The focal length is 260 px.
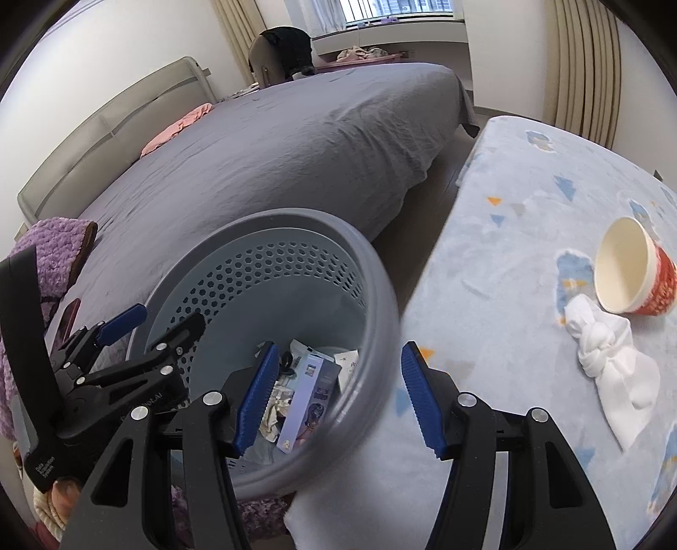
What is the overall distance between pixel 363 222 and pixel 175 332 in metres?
0.434

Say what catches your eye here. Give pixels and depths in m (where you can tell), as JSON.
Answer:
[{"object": "knotted white tissue", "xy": [609, 351]}, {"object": "pale blue patterned blanket", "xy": [507, 253], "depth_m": 0.178}, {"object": "red paper cup", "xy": [630, 275]}]

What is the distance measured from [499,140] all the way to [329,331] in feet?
1.293

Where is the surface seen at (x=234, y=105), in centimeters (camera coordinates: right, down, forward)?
(-59.5, -103.4, 110.4)

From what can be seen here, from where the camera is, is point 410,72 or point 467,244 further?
point 410,72

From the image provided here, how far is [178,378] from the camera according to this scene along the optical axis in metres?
0.107

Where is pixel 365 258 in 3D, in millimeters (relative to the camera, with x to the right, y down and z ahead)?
(17, -21, 179)

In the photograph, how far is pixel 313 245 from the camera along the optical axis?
25.9 centimetres

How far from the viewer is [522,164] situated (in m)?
0.243

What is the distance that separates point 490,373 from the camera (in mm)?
133

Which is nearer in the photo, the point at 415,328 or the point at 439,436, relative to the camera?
the point at 439,436

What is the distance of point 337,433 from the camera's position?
4.65 inches

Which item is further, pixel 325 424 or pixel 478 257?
pixel 478 257

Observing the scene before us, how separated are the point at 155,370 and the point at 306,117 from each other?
0.503 meters

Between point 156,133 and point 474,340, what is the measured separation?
2317 millimetres

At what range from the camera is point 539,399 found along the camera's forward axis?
4.45 inches

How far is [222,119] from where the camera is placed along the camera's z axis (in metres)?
0.816

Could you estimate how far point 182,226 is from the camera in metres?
0.301
